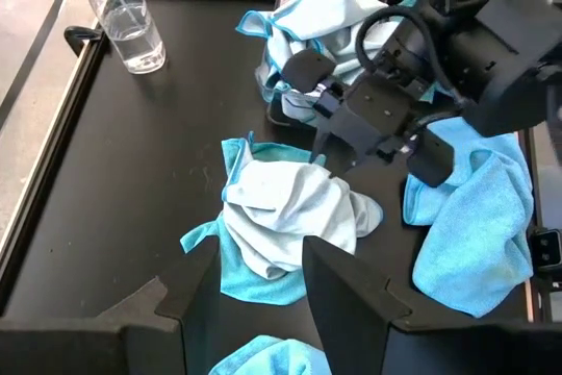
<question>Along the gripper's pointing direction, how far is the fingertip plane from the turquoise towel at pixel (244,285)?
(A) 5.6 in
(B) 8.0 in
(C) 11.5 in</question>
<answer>C</answer>
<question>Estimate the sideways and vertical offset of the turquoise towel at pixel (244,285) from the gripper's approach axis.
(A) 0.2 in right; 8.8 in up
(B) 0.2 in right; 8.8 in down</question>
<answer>B</answer>
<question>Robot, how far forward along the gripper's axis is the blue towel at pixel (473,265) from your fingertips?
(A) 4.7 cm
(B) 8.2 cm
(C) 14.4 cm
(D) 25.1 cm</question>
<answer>D</answer>
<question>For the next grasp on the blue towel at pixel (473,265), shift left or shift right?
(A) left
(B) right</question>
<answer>B</answer>
